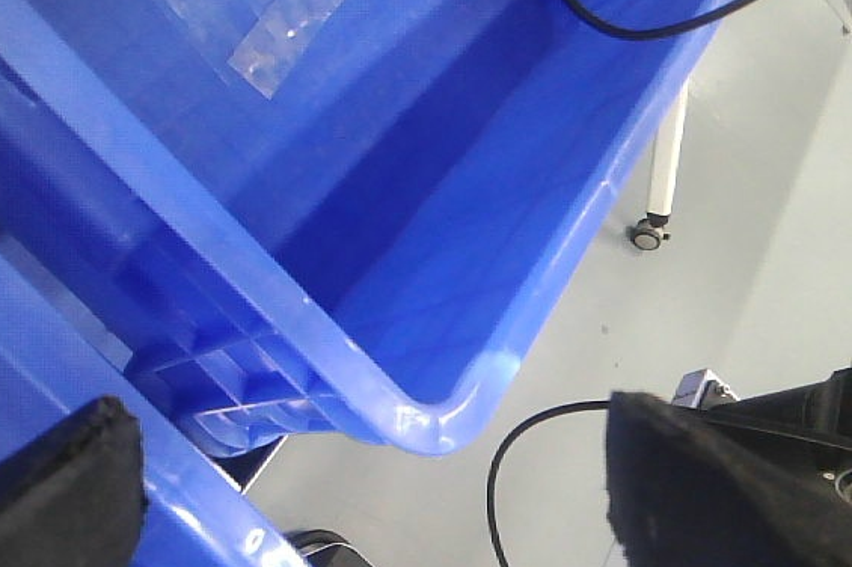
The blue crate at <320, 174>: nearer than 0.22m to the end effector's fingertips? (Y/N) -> N.
